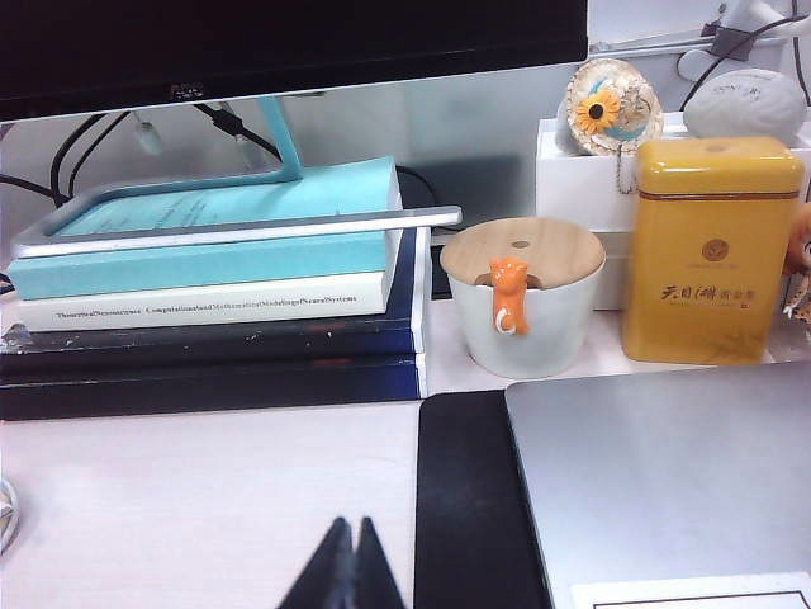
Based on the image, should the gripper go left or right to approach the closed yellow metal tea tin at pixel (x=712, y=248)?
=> right
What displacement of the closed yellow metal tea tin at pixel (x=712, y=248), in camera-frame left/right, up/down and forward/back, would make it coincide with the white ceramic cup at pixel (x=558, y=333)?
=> left by 8.6 cm, down by 5.1 cm, forward by 1.7 cm
